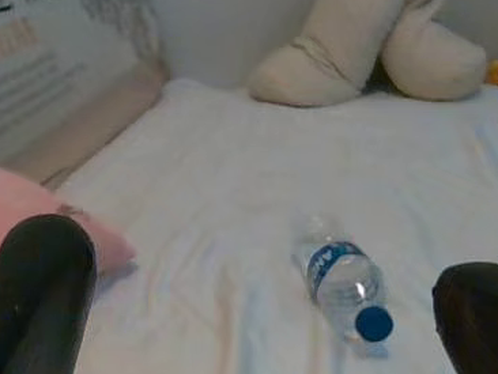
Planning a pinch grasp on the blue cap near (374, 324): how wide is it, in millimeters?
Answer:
about 28 mm
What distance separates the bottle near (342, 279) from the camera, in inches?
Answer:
about 19.3 in
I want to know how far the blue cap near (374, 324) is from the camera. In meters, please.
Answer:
about 0.449 m
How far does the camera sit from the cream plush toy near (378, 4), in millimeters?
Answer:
about 1072 mm
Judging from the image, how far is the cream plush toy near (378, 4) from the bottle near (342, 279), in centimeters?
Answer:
about 79.0 cm
